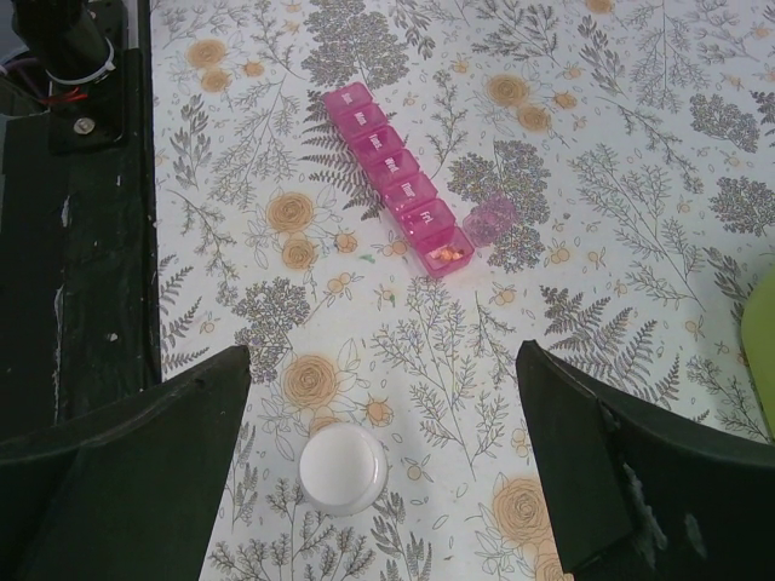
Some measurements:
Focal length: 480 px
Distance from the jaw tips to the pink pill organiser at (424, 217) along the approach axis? 20.5 cm
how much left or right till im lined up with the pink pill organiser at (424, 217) 2.9 cm right
